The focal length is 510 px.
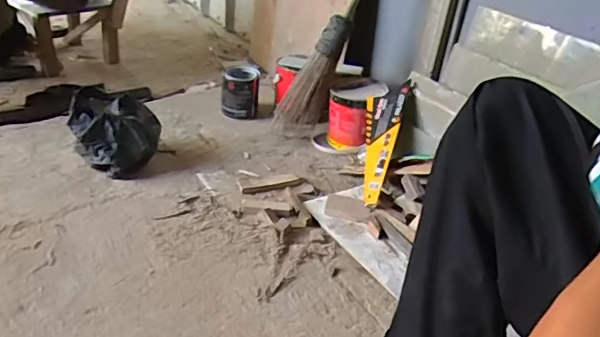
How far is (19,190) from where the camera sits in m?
1.084

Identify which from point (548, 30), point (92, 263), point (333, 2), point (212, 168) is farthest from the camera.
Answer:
point (333, 2)

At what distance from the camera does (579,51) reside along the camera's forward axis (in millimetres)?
1033

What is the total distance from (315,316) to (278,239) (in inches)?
7.72

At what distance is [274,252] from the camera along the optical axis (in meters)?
0.983

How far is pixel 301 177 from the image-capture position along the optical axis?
47.98 inches

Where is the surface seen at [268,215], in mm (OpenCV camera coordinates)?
(-66, 98, 1060)

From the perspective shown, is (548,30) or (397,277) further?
(548,30)

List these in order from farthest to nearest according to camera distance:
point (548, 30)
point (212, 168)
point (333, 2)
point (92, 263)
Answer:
1. point (333, 2)
2. point (212, 168)
3. point (548, 30)
4. point (92, 263)

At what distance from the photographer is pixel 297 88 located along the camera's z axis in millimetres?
1268

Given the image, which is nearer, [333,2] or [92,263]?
[92,263]

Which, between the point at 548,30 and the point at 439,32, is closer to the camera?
the point at 548,30

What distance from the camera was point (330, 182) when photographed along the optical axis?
1.234m

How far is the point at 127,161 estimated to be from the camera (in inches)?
44.00

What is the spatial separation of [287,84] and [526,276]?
1.060 metres

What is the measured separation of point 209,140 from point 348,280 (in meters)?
0.599

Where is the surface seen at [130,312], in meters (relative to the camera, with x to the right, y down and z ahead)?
(-0.280, 0.238, 0.843)

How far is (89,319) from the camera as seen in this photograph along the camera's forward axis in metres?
0.821

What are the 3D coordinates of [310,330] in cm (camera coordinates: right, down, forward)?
(1.8, 26.6, 83.9)

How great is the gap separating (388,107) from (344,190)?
0.237 metres

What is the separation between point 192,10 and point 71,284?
6.418ft

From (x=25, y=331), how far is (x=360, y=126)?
2.785 feet

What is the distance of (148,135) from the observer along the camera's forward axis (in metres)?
1.179
